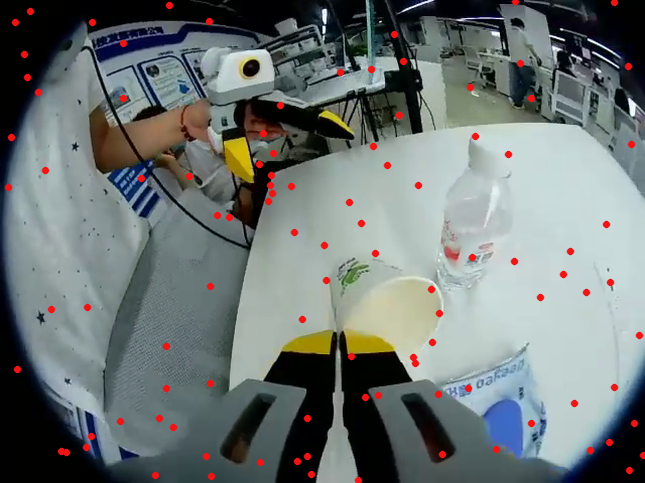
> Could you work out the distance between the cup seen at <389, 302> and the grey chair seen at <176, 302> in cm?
approx 29 cm
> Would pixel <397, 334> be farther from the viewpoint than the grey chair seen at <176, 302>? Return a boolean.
false
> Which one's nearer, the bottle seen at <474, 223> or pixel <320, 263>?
The bottle seen at <474, 223> is the nearer one.
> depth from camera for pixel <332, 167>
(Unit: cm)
46 cm from the camera.
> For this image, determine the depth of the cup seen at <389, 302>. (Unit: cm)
Estimated at 11 cm.
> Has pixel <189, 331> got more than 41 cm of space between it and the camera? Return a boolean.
false
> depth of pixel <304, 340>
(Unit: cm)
Somewhere near 9 cm.
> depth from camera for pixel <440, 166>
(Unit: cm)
36 cm from the camera.
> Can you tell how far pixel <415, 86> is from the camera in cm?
About 43 cm.
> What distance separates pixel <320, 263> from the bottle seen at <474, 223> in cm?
Close to 22 cm.
